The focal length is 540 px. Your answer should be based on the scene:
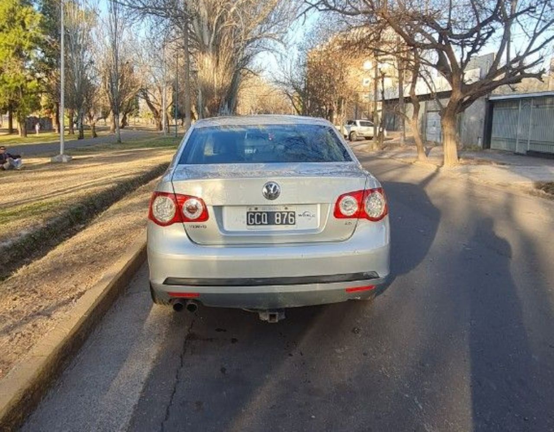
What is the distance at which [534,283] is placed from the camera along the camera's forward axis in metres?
5.40

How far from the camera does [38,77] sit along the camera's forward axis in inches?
1988

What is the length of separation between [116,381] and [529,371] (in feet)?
8.81

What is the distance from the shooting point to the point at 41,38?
157 ft

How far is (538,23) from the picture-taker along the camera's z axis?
16.7 m

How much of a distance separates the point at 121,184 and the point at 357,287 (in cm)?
985

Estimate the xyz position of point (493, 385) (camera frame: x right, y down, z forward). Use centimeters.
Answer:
(136, 106, 338)

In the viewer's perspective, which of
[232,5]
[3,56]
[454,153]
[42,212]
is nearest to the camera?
[42,212]

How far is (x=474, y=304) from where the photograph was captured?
4.78 meters

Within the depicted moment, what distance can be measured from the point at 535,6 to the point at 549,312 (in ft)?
49.2

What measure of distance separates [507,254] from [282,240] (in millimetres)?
3987

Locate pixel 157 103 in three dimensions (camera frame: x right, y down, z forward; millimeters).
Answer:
(-15847, -14873, 71438)

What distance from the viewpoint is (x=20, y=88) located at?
1907 inches

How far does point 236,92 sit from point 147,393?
33.1 meters

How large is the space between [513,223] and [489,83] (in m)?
11.3

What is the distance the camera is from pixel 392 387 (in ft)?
11.0

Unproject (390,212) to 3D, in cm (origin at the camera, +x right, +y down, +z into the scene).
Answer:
(199, -6, 943)

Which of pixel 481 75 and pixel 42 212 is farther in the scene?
pixel 481 75

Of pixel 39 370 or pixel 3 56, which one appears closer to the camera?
pixel 39 370

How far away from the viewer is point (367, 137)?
4662 cm

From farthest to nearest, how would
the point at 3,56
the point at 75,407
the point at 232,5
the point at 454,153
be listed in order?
the point at 3,56
the point at 232,5
the point at 454,153
the point at 75,407

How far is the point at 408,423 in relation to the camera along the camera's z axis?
2.98 metres
